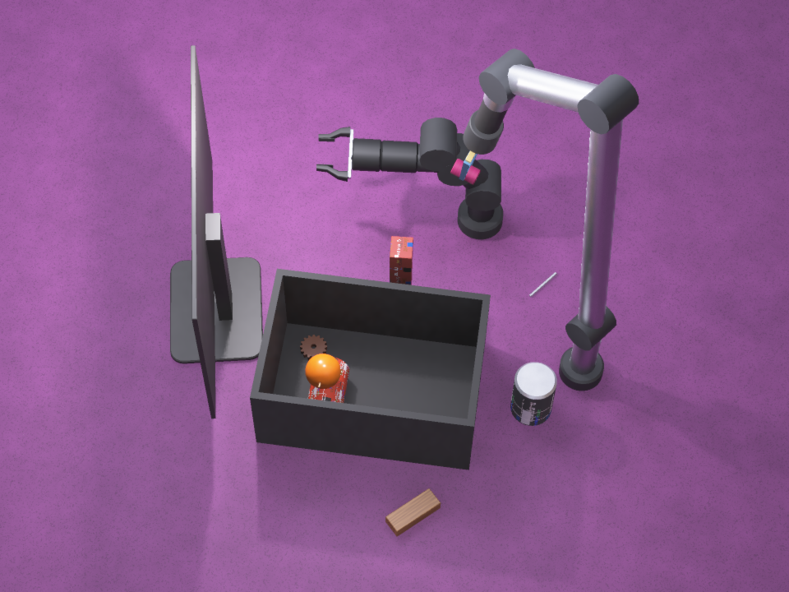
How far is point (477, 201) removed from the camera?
2.977 meters

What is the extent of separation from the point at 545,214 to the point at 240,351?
653mm

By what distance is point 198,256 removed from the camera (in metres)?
2.576

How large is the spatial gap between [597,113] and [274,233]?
3.139ft

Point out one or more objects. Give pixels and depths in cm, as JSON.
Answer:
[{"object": "gear", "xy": [313, 343], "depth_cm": 293.9}, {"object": "block", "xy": [412, 512], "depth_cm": 275.5}]

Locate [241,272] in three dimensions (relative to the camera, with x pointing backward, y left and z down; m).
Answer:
(-3.021, 0.288, -0.044)

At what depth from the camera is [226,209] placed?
3.107 meters

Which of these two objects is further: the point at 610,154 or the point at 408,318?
the point at 408,318

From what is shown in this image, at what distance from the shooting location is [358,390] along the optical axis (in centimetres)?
290.0

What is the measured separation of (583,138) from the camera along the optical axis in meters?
3.203

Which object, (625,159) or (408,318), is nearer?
(408,318)

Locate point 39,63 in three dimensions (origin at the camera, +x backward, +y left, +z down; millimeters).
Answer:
(-3291, 727, -476)

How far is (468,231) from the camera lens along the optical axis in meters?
3.061

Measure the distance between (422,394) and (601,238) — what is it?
527 mm

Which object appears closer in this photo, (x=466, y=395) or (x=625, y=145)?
(x=466, y=395)

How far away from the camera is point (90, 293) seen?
300.5 centimetres

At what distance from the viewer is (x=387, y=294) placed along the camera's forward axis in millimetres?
2836

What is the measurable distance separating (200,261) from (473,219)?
2.147ft
